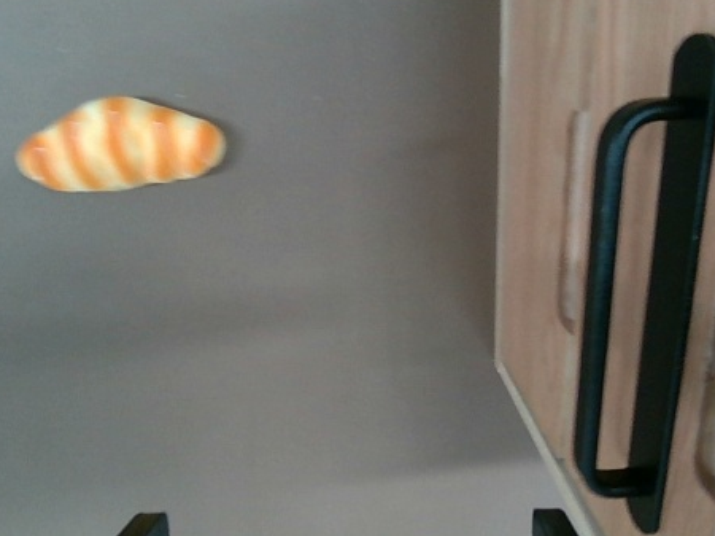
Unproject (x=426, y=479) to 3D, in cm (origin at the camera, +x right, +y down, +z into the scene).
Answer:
(6.5, 19.9, 56.7)

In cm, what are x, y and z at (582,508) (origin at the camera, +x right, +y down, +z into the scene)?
(12.8, 13.6, 33.7)

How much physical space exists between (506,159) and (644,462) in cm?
26.6

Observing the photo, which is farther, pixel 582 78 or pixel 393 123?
pixel 393 123

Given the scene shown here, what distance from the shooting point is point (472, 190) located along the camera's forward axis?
48.2 centimetres

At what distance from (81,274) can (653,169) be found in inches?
16.57

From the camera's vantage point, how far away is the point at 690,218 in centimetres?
21.2

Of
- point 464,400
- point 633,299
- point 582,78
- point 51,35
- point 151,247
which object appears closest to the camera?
point 633,299

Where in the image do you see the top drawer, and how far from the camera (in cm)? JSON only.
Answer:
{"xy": [539, 221], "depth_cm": 39.2}

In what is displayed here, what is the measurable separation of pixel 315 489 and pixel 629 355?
0.372m

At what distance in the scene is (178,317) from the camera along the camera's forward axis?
0.508 metres

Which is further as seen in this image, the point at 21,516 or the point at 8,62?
the point at 21,516

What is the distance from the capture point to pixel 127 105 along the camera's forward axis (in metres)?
0.431

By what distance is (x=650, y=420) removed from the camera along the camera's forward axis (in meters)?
0.248

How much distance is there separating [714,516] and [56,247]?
0.465 metres

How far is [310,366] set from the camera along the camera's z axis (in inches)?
20.72

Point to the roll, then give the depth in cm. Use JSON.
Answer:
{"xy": [119, 147], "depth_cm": 42.8}

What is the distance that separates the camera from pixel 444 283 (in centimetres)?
50.6

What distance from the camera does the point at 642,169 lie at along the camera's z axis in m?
0.252
